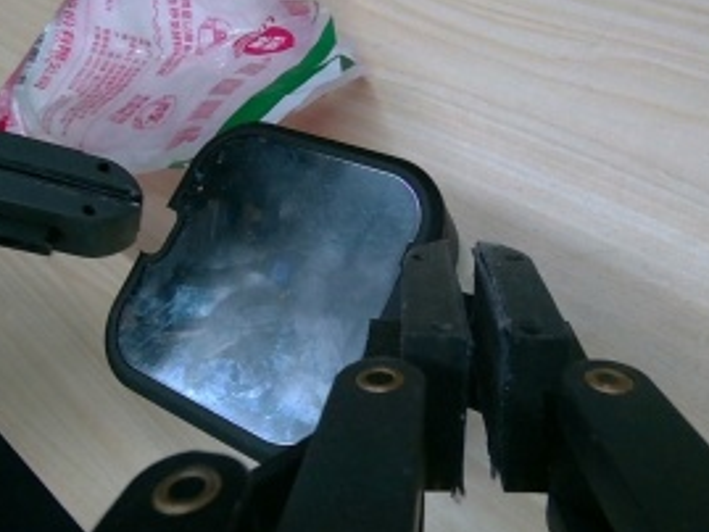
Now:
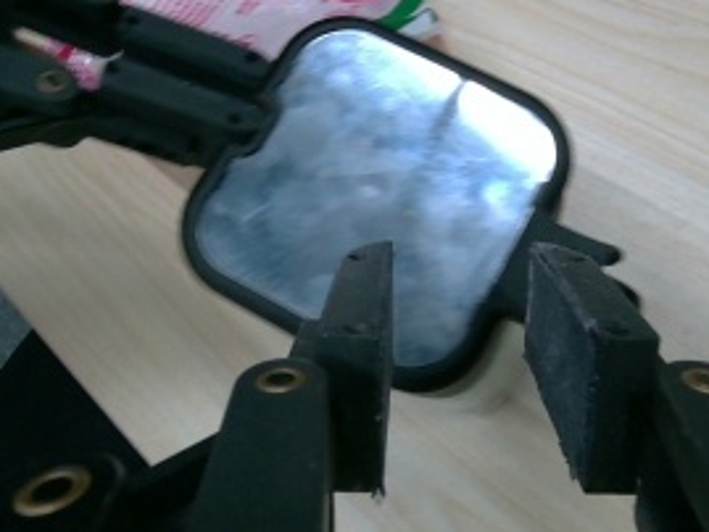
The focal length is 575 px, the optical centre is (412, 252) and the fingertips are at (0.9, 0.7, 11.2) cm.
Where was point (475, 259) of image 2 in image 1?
[348, 329]
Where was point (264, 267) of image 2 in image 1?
[168, 361]
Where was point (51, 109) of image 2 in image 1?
out of view
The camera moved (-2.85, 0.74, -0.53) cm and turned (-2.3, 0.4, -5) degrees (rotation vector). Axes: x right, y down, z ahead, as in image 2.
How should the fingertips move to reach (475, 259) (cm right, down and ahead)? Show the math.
Same point in image 1: (348, 329)
Lens distortion: small
Without the rotation = (348, 329) rotated by (2.3, -0.4, 5) degrees = (339, 300)
Parallax in x = 339 - 475 = -136 px
Pixels from centre = 339 - 412 = -73 px
Depth = (focal length · move right - pixels from centre · move ahead) / parallax = (575 · (-2.85) - (-73) · (-0.53)) / (-136) = (-1638.75 - 38.69) / (-136) = -1677.44 / (-136) = 12.3 cm
Right of the camera = (x - centre x) · depth / focal length = (475 - 412) · 12.3 / 575 = 1.3 cm
Down from the camera = (y - centre y) · depth / focal length = (259 - 252) · 12.3 / 575 = 0.1 cm
From the fingertips = (right, down, depth) - fingertips = (1.3, 0.1, 12.3) - (0.9, 0.7, 11.2) = (0.4, -0.6, 1.1) cm
Between the fingers? maybe
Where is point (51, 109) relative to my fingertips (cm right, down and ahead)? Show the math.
Same point in image 1: out of view, so can't triangulate
Depth by eye ≈ 12.4 cm
Right of the camera = (x - centre x) · depth / focal length = (51 - 412) · 12.4 / 575 = -7.8 cm
Down from the camera = (y - centre y) · depth / focal length = (109 - 252) · 12.4 / 575 = -3.1 cm
From the fingertips = (right, down, depth) - fingertips = (-7.8, -3.1, 12.4) - (0.9, 0.7, 11.2) = (-8.7, -3.8, 1.2) cm
Between the fingers? no
